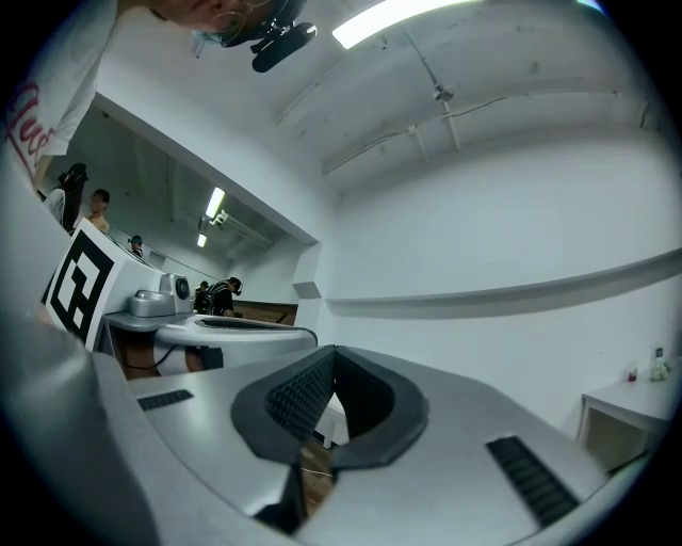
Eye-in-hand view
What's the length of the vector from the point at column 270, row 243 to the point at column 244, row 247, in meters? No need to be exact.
1.68 m
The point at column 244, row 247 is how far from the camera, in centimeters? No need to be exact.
459 cm
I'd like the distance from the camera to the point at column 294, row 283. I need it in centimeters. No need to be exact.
186 cm
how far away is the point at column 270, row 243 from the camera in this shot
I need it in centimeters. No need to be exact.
357 cm
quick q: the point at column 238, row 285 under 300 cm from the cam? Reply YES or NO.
YES
